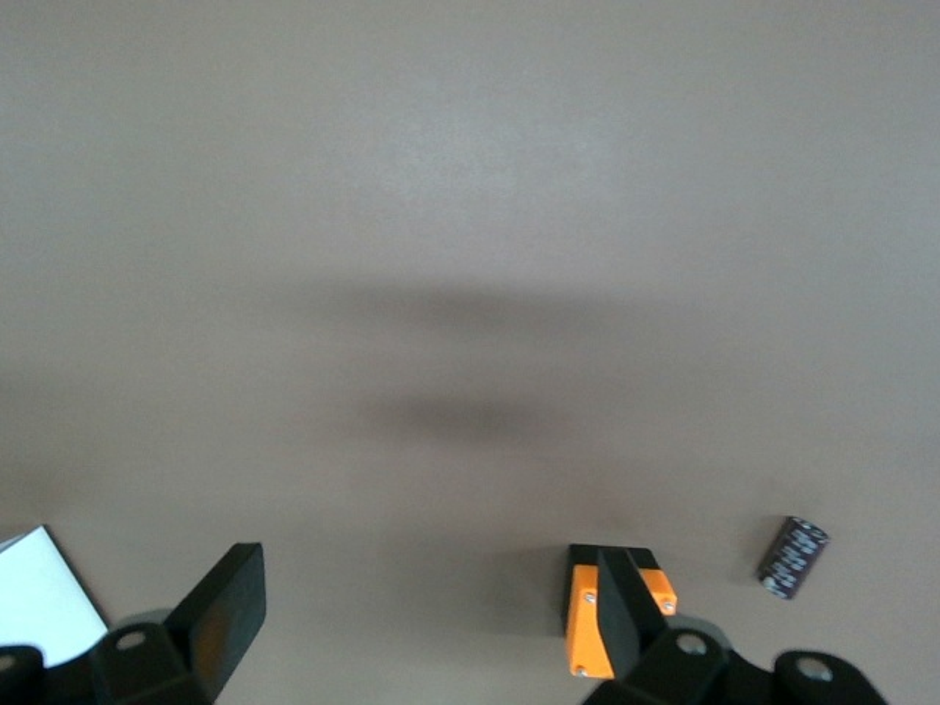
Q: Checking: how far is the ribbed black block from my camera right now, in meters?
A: 0.458
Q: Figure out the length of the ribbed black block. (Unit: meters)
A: 0.064
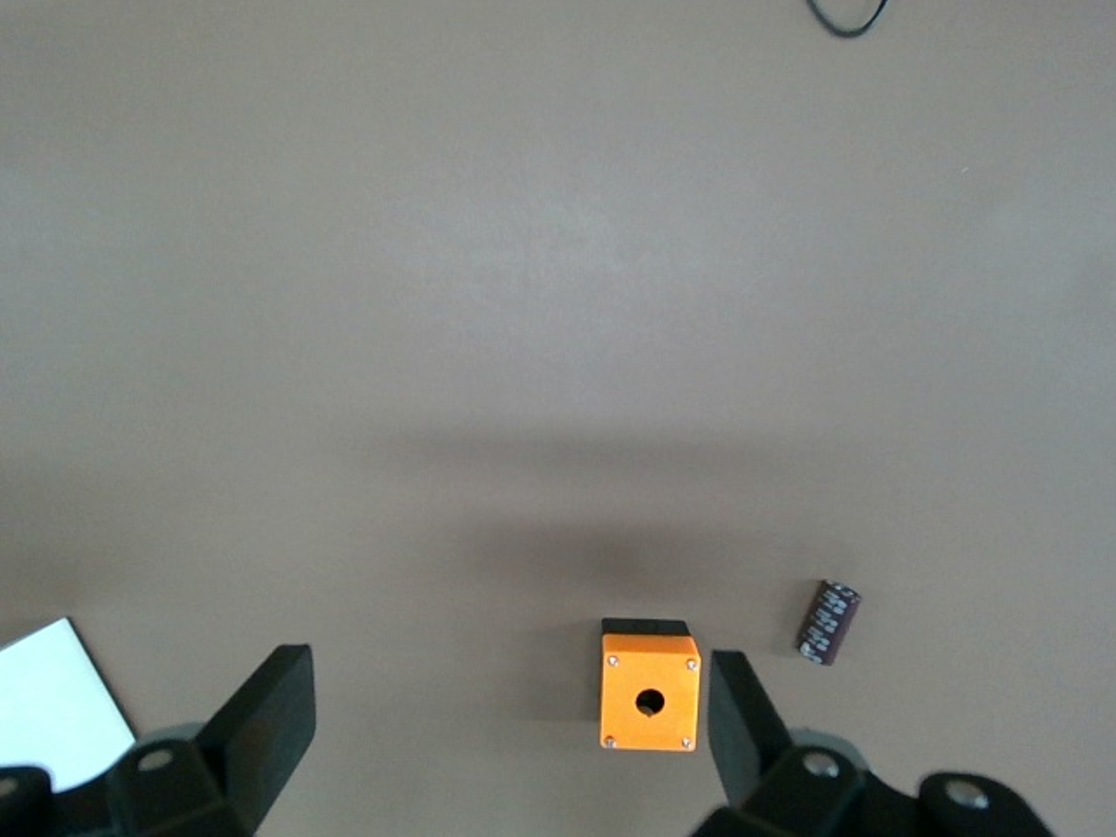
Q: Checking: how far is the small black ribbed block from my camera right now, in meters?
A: 0.533
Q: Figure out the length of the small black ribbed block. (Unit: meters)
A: 0.066
